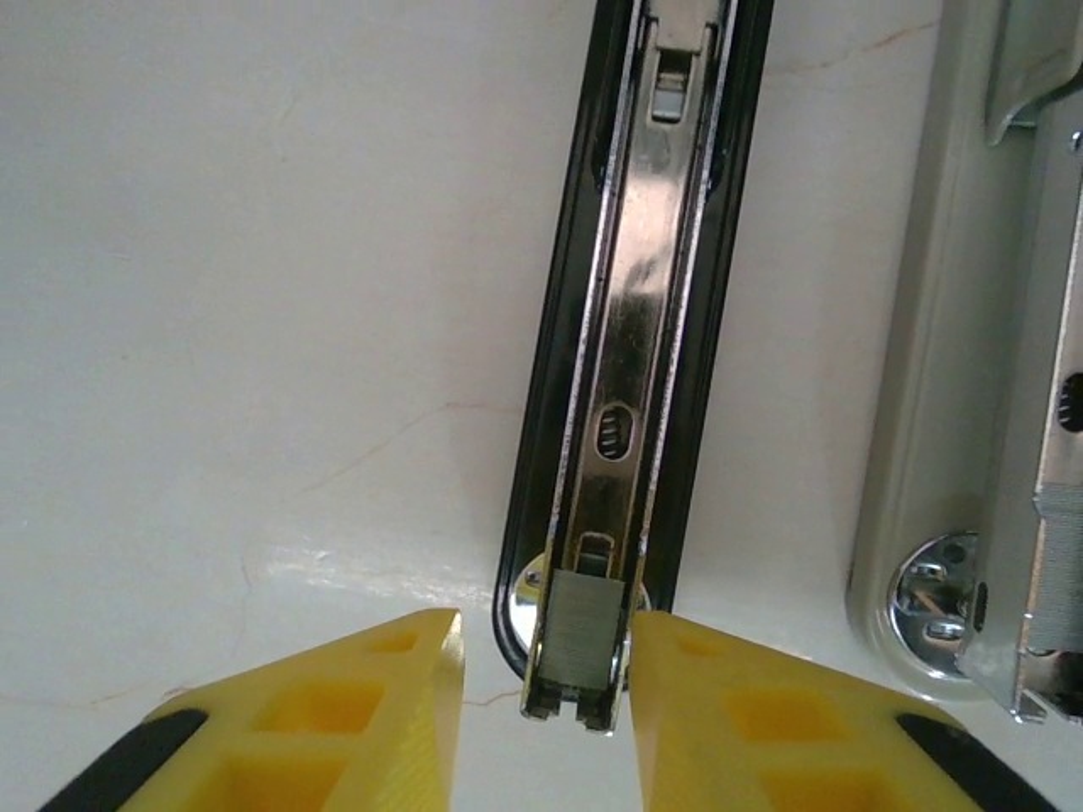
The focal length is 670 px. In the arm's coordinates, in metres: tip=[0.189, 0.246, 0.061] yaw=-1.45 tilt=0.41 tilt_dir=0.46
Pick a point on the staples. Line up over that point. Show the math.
Staples: pixel (586, 657)
Going straight down, the gripper lands at: (560, 604)
Offset right in the image ≈ 0.004 m
Offset up in the image ≈ -0.009 m
Image right, in the arm's axes = (cos(yaw), sin(yaw)) = (cos(-1.45), sin(-1.45)) = (0.121, -0.993)
Image up, in the arm's axes = (-sin(yaw), cos(yaw)) = (0.993, 0.121)
Move = offset right × image right + offset up × image up = 0.004 × (0.121, -0.993) + (-0.009) × (0.993, 0.121) = (-0.008, -0.005) m
New position = tip + move = (0.189, 0.246) + (-0.008, -0.005) = (0.181, 0.241) m
Distance to move = √((-0.008)² + (-0.005)²) = 0.009 m
Lined up already (within 0.02 m)? 0.009 < 0.02, so yes
